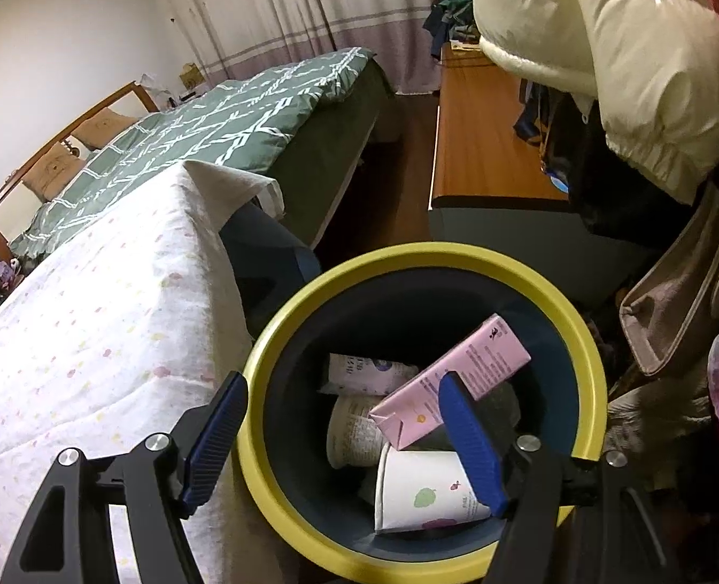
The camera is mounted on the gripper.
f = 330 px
Q1. Can you tell how far the yellow-rimmed dark round bin seen at x=581, y=340 is from the camera? A rough figure will do.
A1. 169 mm.

Q2. The point at x=286, y=85 — depth? A rough figure will do.
A2. 1305 mm.

Q3. The yellow-rimmed dark round bin seen at x=581, y=340 is how far from the point at x=344, y=104? A rough figure will do.
A3. 1355 mm.

Q4. Is the point at x=284, y=147 out past 1700 mm from the camera? Return a boolean.
A4. False

Q5. Is the distance from the camera to the point at x=261, y=299 smaller than the distance from the camera to the point at x=457, y=56? Return a boolean.
A5. True

Q6. The point at x=344, y=104 is how far from the camera? A rough figure will do.
A6. 1228 mm.

